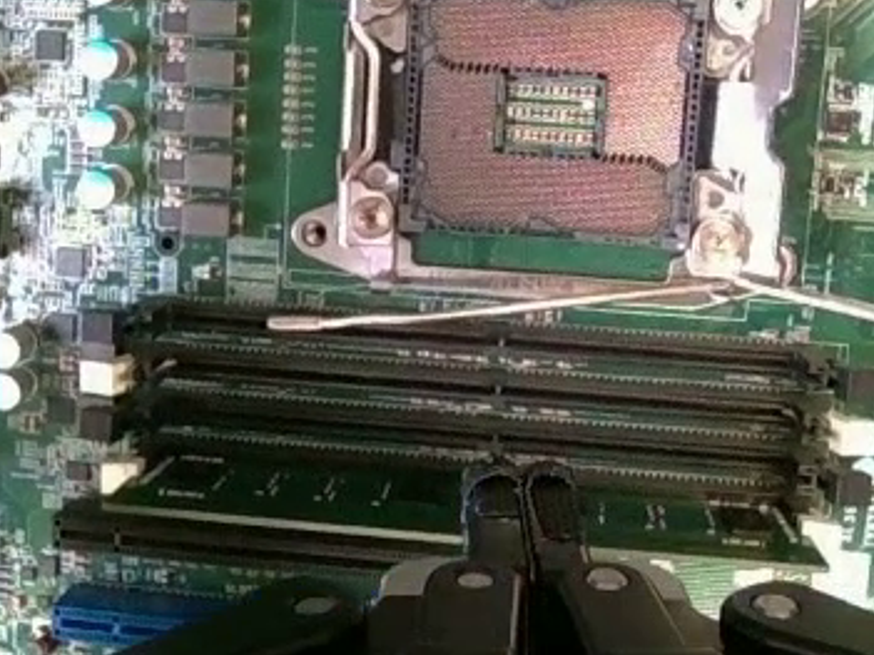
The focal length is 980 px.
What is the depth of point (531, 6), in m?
0.196
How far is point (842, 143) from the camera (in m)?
0.195
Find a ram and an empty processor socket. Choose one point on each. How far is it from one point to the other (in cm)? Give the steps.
Ram: at (292, 486), depth ≈ 19.5 cm
Empty processor socket: at (539, 108), depth ≈ 19.8 cm
Gap across the image ≈ 9.0 cm
Depth gap = 19.8 − 19.5 = 0.3 cm
Straight-line distance = √(gap across the image² + depth gap²) = √(9.0² + 0.3²) = 9.0 cm
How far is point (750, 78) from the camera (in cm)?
19.0
